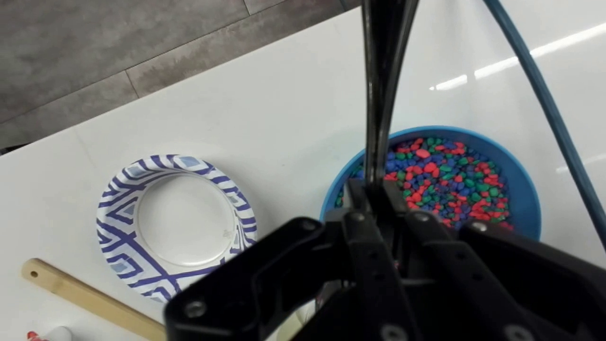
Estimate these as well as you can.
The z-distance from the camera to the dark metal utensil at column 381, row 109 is 5.4 inches.
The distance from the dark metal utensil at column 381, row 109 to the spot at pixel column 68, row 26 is 53.5 inches.
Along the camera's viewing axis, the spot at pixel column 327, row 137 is 12.9 inches out.
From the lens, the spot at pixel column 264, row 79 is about 12.5 inches away.
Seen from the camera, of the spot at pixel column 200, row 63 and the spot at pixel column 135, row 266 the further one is the spot at pixel column 200, row 63.
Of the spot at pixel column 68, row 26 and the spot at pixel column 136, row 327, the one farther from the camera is the spot at pixel column 68, row 26.
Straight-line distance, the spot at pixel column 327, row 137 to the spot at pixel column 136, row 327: 11.5 inches.
